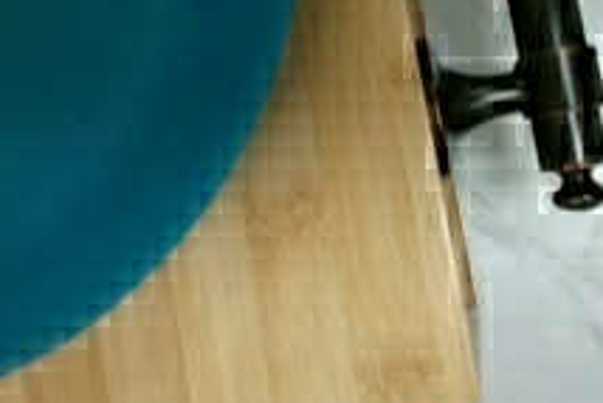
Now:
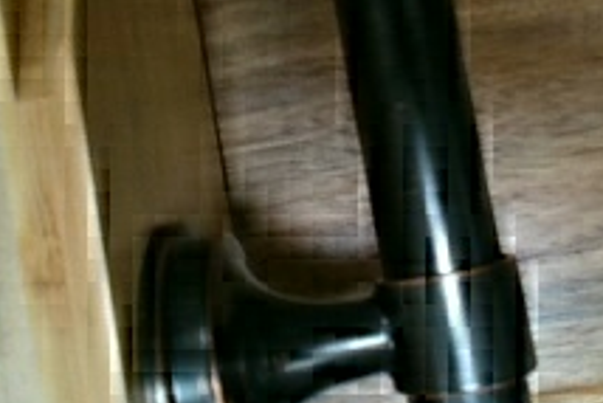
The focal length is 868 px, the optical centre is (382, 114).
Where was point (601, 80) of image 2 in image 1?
out of view
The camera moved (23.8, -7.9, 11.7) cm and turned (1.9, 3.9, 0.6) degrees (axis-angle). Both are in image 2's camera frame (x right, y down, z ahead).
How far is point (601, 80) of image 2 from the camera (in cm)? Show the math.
Match in image 1: out of view, so can't triangulate
Estimated depth ≈ 21.9 cm
